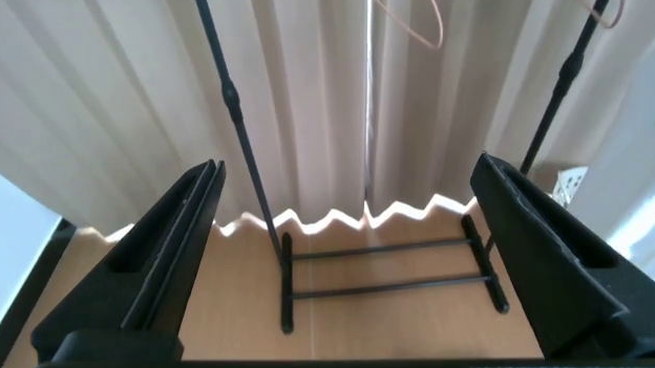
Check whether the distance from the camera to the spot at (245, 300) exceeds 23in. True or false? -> true
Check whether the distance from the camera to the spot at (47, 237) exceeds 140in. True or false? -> false
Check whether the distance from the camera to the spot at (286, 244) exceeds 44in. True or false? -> true
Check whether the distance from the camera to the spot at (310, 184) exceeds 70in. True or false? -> false
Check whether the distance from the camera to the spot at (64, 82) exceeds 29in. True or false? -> true
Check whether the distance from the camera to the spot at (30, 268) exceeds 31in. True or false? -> true
